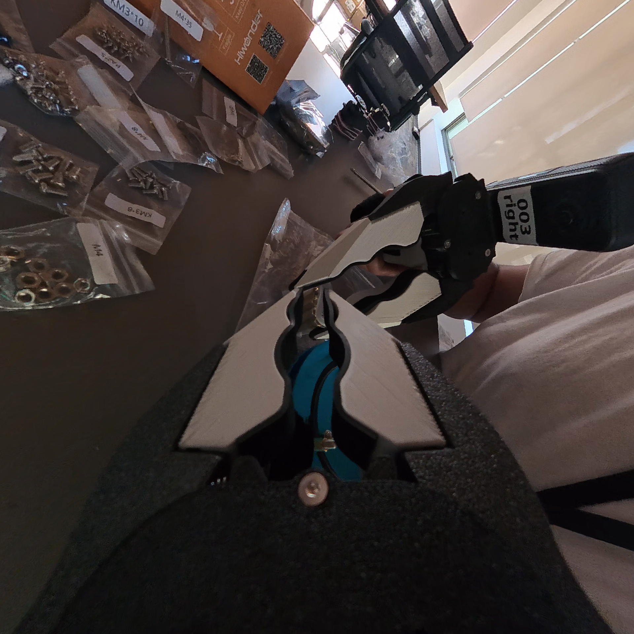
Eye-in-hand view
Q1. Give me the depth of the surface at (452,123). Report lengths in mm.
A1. Around 4024 mm.

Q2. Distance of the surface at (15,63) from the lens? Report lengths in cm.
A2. Roughly 13.9 cm.

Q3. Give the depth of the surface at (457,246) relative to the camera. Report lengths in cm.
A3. Somewhere near 19.1 cm.

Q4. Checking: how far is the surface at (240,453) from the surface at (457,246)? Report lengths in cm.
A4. Just about 19.4 cm.

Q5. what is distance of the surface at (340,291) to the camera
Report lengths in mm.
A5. It's 270 mm away.

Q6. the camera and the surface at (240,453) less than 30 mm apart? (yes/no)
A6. no

